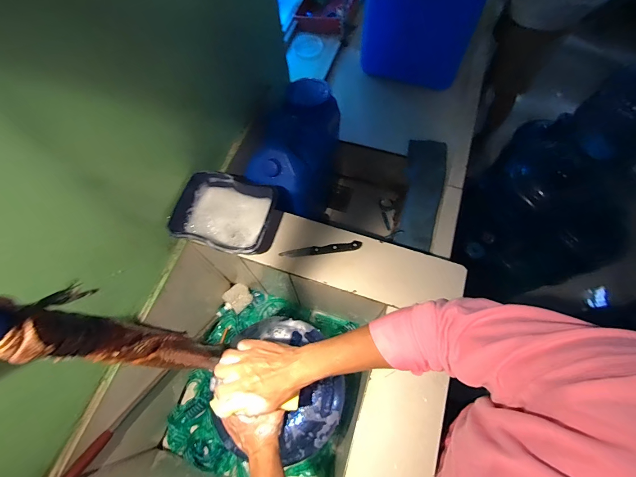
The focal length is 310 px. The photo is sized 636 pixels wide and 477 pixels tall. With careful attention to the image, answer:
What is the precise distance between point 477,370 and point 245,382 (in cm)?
29.1

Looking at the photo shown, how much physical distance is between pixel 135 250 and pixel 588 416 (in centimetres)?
67.1

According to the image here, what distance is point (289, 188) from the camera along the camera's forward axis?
2.515ft

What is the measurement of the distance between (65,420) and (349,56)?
1334mm

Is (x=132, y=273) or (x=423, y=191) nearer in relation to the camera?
(x=132, y=273)

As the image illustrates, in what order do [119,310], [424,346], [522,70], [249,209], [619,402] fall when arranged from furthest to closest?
[522,70]
[249,209]
[119,310]
[424,346]
[619,402]

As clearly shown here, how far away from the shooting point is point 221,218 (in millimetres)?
696

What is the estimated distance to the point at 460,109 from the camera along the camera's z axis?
1.09 meters

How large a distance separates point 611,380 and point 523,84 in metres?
1.84

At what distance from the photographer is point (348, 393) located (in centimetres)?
91.7

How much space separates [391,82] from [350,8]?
0.33m

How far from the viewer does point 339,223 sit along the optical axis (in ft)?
3.85

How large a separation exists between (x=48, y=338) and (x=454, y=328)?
14.77 inches

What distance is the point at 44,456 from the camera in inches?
22.42

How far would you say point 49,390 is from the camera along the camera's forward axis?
605 millimetres

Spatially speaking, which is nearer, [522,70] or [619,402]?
[619,402]

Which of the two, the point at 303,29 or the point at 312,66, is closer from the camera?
the point at 312,66

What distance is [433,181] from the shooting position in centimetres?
94.3

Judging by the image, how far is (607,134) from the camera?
1030 mm

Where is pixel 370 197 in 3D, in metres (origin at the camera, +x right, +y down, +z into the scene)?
(0.197, -0.151, 1.170)

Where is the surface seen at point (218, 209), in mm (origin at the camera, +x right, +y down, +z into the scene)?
(-222, -66, 705)

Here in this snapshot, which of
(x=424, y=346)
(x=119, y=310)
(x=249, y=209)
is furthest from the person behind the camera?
(x=249, y=209)

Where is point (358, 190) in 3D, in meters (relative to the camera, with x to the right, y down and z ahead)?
(0.151, -0.178, 1.169)
